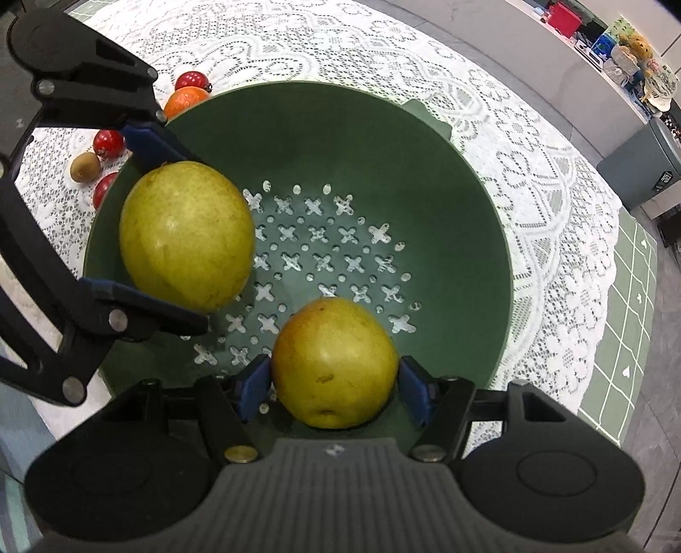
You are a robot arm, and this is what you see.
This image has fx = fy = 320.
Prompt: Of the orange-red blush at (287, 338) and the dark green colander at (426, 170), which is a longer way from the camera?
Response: the dark green colander

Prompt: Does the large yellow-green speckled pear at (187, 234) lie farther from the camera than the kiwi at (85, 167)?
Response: no

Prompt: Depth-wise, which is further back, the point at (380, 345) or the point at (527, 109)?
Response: the point at (527, 109)

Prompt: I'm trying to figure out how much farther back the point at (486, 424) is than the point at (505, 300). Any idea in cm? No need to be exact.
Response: 6 cm

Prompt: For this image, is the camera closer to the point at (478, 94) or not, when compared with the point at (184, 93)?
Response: no

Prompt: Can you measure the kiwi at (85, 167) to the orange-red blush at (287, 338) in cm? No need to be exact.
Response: 22 cm

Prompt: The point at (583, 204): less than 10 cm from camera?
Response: no

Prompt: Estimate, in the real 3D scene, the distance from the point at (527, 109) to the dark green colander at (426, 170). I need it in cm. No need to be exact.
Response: 28 cm

